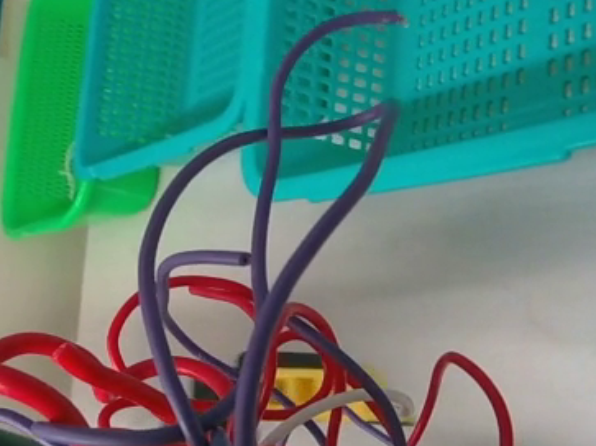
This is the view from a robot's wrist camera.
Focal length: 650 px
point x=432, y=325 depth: 40 cm
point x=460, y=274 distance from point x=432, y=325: 4 cm
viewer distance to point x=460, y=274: 39 cm
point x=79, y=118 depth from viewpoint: 60 cm
